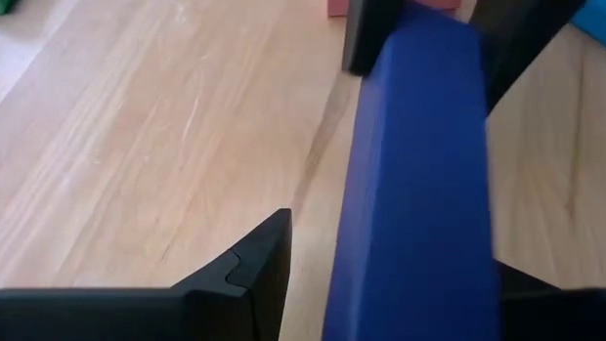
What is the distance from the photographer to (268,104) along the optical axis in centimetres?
17.0

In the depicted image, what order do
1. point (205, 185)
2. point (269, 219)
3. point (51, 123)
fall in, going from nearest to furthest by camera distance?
point (269, 219)
point (205, 185)
point (51, 123)

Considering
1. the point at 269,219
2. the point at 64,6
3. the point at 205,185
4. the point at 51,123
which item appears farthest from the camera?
the point at 64,6

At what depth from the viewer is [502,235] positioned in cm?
13.5

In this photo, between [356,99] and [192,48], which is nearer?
[356,99]

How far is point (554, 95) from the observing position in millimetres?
157

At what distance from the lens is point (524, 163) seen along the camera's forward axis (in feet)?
0.478

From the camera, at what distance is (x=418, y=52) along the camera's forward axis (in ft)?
0.212

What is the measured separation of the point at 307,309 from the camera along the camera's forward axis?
13.1 centimetres

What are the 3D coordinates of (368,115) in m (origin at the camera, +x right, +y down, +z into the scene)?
(0.014, -0.011, 0.066)

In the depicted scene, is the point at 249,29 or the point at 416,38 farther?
the point at 249,29

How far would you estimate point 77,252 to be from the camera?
14.9 centimetres

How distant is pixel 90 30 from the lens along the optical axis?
0.665 ft

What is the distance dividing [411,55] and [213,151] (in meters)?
0.120

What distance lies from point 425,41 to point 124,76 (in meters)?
0.180

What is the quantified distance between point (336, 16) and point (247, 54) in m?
0.058

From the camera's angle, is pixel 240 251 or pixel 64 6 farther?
pixel 64 6

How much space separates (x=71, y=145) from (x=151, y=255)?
0.081 m

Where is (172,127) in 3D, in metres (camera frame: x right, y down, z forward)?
(-0.070, -0.023, 0.170)

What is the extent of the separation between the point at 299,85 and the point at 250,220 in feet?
0.253

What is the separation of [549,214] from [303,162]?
0.367 feet

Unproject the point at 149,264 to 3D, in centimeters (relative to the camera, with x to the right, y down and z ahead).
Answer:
(-7.0, 4.3, 14.4)

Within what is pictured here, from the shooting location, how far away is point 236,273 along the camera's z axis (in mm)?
64
